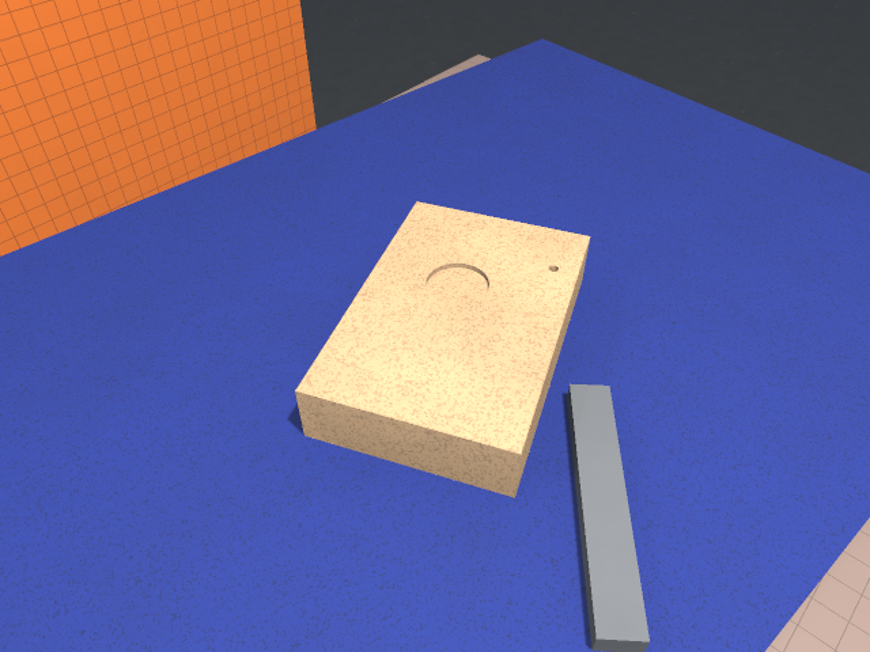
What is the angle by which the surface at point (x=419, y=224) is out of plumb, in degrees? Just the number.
90
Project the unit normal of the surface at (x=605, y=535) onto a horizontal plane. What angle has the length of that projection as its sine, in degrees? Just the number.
0
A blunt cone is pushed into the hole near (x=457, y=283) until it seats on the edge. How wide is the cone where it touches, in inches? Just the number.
1.3
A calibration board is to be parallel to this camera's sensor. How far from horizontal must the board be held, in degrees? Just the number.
46
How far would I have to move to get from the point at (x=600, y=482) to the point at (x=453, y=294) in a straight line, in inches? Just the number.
4.9
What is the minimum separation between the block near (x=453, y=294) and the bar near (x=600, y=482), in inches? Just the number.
0.4
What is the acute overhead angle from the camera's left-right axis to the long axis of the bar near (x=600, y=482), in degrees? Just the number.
87
